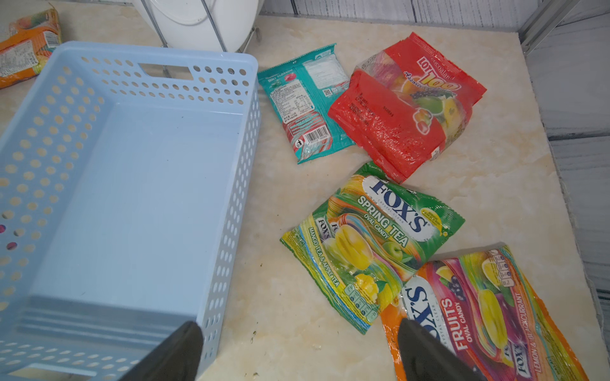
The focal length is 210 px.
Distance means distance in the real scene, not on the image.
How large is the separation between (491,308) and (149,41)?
0.609 meters

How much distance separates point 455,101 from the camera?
26.0cm

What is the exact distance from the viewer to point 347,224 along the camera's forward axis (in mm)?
253

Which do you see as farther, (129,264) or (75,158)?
(75,158)

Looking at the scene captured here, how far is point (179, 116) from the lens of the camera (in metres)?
0.315

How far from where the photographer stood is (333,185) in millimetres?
286

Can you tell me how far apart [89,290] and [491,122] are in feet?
1.869

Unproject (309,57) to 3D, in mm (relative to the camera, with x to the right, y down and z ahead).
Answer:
(14, -206, 325)

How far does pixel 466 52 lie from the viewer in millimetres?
357

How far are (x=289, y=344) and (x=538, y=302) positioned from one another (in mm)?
273

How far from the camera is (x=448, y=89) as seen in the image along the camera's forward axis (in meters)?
0.268

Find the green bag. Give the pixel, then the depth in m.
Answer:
(373,241), 0.246 m

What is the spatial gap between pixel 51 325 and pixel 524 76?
710 millimetres

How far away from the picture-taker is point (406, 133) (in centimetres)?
24.4

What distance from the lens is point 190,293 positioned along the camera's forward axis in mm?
243

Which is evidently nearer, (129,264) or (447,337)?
(447,337)

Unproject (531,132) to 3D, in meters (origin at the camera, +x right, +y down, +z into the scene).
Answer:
(0.334, -0.096, 0.309)

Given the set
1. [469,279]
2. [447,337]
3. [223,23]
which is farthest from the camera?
[223,23]
